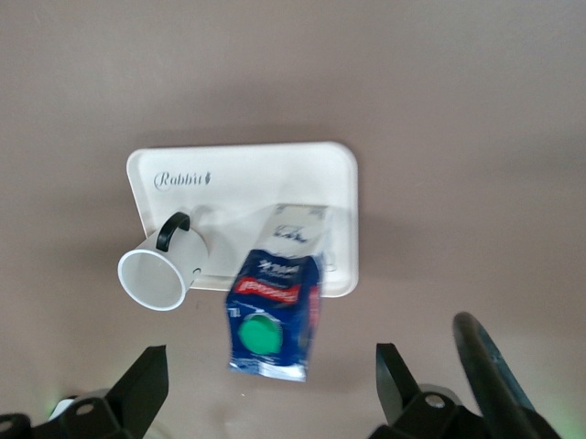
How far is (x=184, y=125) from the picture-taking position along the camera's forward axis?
45.0cm

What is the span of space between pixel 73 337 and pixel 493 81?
82.3cm

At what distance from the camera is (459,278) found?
46.4 cm

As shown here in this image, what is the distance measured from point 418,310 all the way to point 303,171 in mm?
258

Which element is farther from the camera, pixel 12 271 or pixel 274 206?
pixel 12 271

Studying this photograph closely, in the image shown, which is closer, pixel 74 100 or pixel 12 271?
pixel 74 100

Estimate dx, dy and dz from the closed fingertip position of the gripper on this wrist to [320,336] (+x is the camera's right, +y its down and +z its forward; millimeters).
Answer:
(52, 123, 398)

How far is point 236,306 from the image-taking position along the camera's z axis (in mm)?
298

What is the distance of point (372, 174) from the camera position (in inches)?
16.80

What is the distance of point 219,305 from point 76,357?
1.301ft

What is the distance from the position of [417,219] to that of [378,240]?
0.058 metres

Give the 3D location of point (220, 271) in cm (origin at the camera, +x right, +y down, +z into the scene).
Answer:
(-11.4, 7.7, 54.0)

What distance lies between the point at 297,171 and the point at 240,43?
0.517ft

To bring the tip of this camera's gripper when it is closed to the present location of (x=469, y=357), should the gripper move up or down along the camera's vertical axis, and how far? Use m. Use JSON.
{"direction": "up", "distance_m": 0.020}

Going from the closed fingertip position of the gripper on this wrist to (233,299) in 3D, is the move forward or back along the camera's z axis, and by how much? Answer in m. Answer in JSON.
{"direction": "forward", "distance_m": 0.138}

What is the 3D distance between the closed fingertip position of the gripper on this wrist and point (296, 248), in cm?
20.4

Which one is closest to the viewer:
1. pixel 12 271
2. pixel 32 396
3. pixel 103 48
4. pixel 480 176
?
pixel 480 176

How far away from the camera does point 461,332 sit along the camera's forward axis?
11.4 cm

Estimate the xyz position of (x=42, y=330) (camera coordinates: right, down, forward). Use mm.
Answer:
(-516, 225, 717)

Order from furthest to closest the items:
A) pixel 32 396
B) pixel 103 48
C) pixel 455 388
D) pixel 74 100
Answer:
pixel 32 396, pixel 455 388, pixel 74 100, pixel 103 48

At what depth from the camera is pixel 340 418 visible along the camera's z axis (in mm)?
643

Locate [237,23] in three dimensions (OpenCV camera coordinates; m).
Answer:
(-0.063, -0.215, 0.382)

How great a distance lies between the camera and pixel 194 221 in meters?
0.506

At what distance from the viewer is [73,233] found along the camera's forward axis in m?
0.575

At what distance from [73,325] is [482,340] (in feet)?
2.548

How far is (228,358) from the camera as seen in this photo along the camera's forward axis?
2.071 feet

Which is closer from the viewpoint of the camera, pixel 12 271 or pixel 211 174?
pixel 211 174
